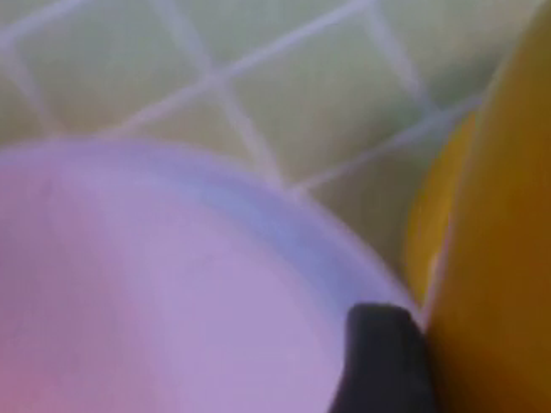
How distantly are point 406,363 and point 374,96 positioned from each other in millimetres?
188

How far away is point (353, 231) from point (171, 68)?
0.068 meters

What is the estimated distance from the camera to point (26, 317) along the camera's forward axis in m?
0.292

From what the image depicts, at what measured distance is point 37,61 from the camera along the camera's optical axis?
290mm

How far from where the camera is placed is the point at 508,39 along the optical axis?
275 millimetres

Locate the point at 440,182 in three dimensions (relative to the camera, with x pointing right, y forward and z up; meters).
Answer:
(0.042, 0.261, 0.006)

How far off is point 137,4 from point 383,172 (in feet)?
0.273

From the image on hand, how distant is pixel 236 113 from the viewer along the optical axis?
28.3 cm

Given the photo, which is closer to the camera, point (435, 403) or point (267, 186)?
point (435, 403)

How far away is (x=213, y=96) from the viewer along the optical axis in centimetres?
28.4

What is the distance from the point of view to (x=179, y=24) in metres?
0.284

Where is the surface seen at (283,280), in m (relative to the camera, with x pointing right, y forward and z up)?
(0.002, 0.281, -0.020)

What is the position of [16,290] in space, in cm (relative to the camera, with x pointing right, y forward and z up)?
(-7.4, 29.2, -2.4)

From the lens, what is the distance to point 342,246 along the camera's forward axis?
273 millimetres

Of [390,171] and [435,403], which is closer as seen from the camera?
[435,403]

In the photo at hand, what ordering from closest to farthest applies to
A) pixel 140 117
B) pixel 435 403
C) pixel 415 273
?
pixel 435 403 < pixel 415 273 < pixel 140 117

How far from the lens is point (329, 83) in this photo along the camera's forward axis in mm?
280

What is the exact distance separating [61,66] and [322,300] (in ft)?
0.325

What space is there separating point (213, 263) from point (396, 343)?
0.606 ft

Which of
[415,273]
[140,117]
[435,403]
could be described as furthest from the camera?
[140,117]

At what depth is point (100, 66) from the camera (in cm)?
28.8
